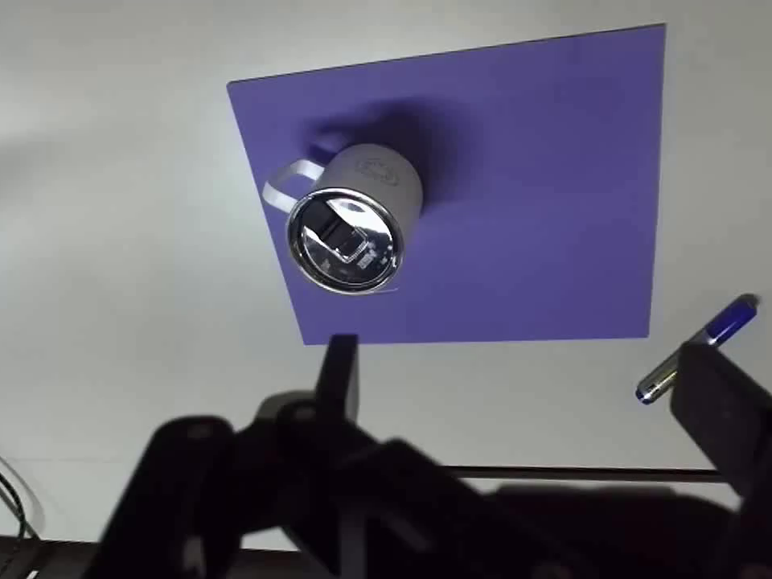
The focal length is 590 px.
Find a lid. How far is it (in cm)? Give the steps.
Location: (343, 236)
Edge pixels: (289, 241), (399, 241)
Size in pixels = 399 - 289 = 110 px
Physical size ≈ 8.2 cm
Depth = focal length * physical size / size in pixels = 590 * 8.2 / 110 = 44.0 cm
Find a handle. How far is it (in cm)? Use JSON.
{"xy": [304, 167], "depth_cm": 47.1}
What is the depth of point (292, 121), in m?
0.480
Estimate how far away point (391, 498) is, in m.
0.085
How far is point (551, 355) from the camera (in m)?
0.565
